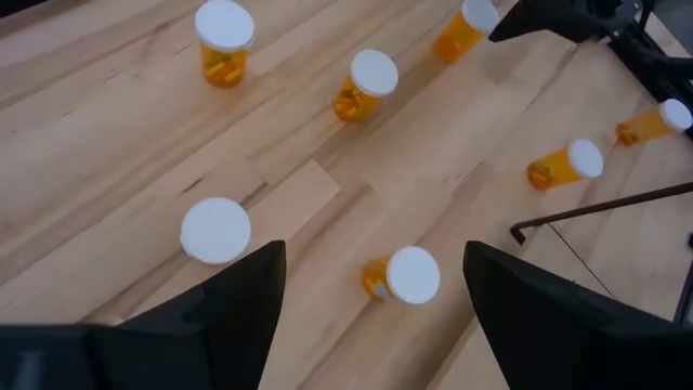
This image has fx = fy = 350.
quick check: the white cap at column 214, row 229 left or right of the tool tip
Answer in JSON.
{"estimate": "left"}
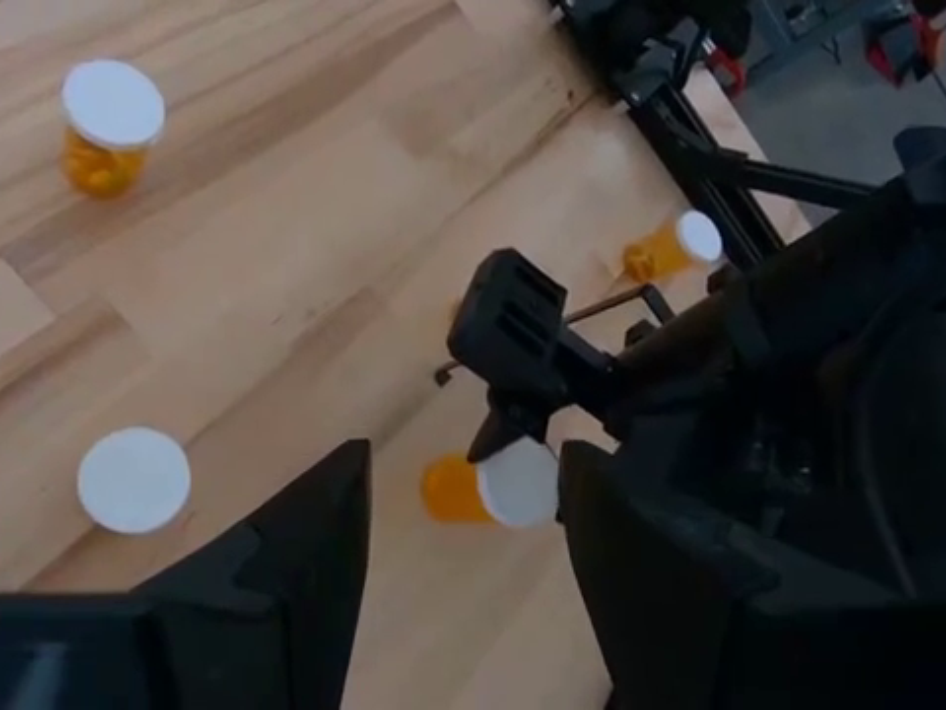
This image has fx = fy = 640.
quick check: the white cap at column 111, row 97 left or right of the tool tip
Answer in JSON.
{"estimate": "left"}
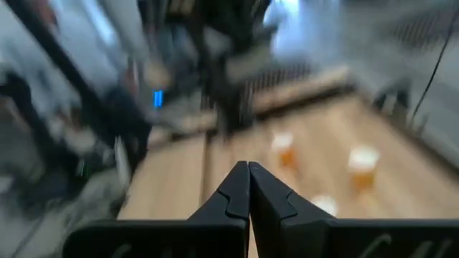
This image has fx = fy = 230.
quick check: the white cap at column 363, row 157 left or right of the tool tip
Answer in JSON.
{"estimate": "right"}
